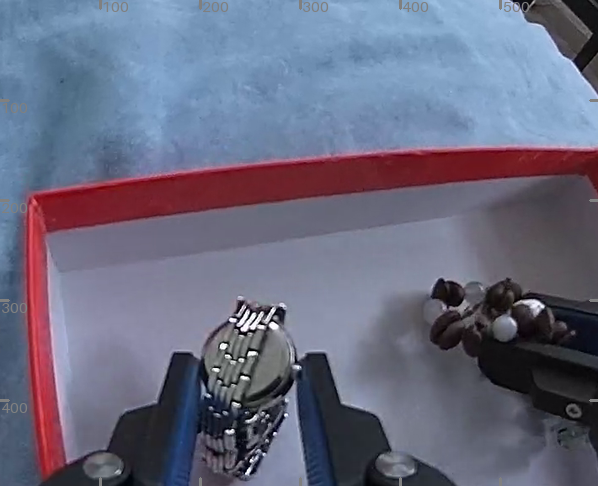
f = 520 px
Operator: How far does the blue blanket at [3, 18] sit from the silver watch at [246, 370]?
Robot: I get 0.178 m.
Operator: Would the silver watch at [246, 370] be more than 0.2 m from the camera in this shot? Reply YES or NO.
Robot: NO
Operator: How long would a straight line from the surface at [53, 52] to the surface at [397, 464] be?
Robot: Somewhere around 0.183 m.
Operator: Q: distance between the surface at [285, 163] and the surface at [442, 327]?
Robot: roughly 0.068 m
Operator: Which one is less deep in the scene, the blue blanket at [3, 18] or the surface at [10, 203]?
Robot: I'd say the surface at [10, 203].
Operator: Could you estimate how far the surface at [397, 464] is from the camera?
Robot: Looks like 0.080 m.
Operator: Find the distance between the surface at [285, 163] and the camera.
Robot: Roughly 0.128 m from the viewpoint.
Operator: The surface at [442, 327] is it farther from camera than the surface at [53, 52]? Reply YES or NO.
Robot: NO
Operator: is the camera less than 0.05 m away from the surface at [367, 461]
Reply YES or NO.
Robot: NO
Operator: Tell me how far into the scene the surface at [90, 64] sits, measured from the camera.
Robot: It's roughly 0.173 m from the lens.
